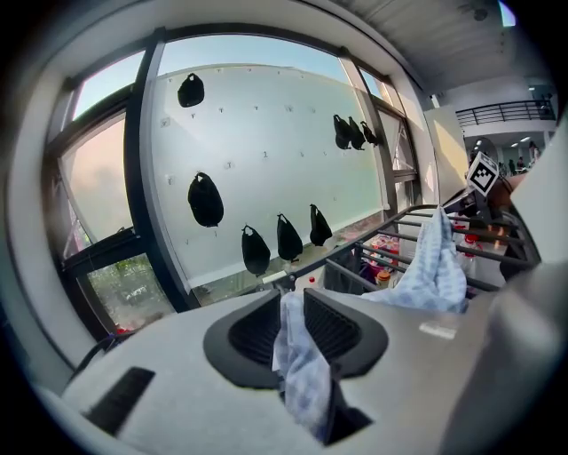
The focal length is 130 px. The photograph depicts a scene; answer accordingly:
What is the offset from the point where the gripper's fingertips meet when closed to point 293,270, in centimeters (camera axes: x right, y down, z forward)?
(0.6, 5.6, 19.3)

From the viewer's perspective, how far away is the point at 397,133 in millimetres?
1173

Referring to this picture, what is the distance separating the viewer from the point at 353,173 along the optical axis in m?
0.908

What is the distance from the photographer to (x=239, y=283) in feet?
2.205

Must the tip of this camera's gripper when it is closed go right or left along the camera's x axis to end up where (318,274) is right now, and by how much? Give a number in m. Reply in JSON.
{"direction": "right", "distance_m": 0.162}

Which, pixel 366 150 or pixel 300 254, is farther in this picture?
pixel 366 150

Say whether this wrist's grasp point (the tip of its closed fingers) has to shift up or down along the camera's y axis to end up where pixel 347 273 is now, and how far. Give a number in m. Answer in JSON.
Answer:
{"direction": "down", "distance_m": 0.051}

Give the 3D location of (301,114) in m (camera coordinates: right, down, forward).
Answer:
(0.088, -0.690, 0.698)

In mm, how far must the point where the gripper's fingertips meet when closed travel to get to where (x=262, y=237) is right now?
601

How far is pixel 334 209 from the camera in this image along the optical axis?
2.835 ft

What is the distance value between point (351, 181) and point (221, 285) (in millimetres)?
1089

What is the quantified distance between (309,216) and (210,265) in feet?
1.996

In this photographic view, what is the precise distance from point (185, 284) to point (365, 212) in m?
1.295

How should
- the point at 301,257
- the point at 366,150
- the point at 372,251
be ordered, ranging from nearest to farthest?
the point at 372,251 < the point at 301,257 < the point at 366,150

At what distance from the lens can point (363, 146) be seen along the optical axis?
36.48 inches

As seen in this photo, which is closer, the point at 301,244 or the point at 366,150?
the point at 301,244

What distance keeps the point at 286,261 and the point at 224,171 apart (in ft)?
1.926

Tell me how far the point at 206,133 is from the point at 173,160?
206 mm

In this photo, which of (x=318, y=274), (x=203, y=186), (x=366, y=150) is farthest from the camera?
(x=366, y=150)

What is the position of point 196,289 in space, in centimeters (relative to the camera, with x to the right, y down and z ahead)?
(-48.2, 34.8, 59.0)

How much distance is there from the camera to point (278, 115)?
0.647 meters

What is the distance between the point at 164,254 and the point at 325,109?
4.175ft

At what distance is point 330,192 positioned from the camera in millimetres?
838

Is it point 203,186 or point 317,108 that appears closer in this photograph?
point 203,186

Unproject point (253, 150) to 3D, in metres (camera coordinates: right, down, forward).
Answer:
(-0.174, -0.379, 0.627)

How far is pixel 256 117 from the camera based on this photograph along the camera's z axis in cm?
60.5

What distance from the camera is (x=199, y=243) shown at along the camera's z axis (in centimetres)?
58.0
